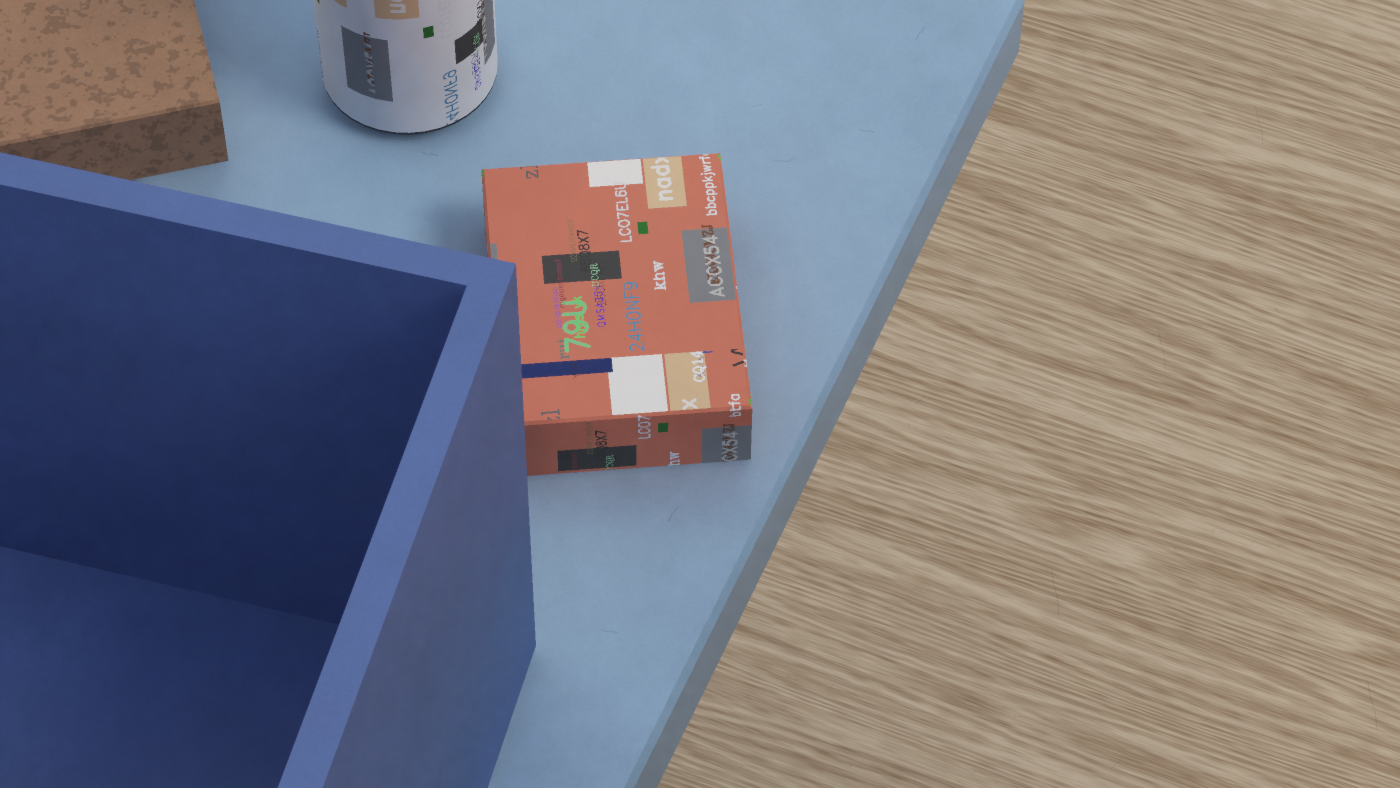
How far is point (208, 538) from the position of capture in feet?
3.288

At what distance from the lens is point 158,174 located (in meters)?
1.115

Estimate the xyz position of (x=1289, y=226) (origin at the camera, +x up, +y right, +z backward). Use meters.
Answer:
(0.092, 0.324, -2.070)

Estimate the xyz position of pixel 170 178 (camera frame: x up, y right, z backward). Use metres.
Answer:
(0.064, -0.157, -1.116)

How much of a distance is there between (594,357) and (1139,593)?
0.927 meters

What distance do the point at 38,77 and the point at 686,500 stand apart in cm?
23.2

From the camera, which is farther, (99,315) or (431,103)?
(431,103)

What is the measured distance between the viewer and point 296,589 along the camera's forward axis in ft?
3.319

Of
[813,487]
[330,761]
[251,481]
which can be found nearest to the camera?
[330,761]

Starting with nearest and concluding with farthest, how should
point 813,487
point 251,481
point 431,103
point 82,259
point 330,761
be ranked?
point 330,761 → point 82,259 → point 251,481 → point 431,103 → point 813,487

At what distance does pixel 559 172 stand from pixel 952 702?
85.2 centimetres

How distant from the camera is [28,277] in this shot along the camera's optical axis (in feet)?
3.031

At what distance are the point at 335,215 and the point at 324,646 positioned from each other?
152mm

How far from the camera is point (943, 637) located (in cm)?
191.4

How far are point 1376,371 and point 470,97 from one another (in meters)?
0.994

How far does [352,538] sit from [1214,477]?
41.46 inches

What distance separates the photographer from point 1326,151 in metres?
2.101

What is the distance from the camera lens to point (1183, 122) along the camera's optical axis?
2113mm

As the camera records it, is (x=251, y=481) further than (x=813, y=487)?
No

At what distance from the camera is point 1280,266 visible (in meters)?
2.054

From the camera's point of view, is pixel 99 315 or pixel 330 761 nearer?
pixel 330 761

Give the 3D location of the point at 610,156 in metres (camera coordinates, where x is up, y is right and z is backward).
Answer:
(0.071, -0.027, -1.122)

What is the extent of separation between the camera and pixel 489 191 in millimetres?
1080
